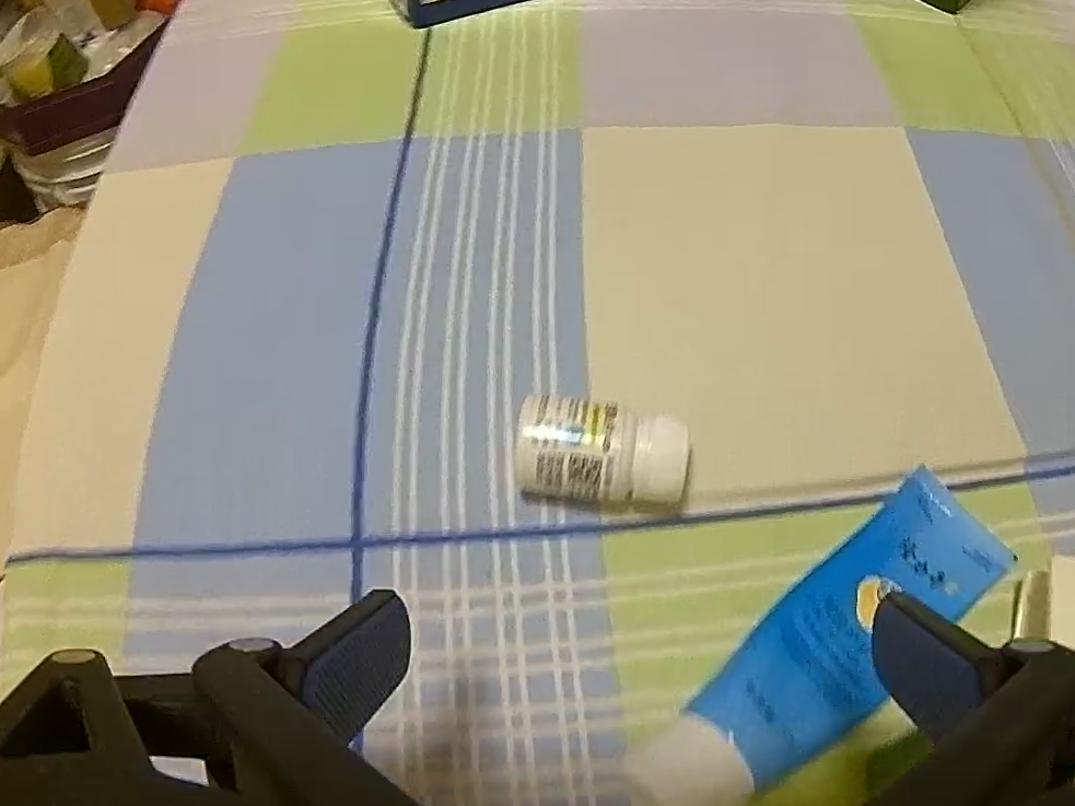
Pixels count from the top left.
In the wrist camera image, which vertical direction is the white pill bottle at (599, 454) from the blue tube at (801, 680)? Reply with down or up. Format: JSON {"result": "up"}
Is the white pill bottle at (599, 454) less than 50 mm wide from edge to edge? Format: JSON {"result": true}
Is the white pill bottle at (599, 454) positioned on the right or on the left of the blue tube at (801, 680), as seen in the image? Format: JSON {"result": "left"}
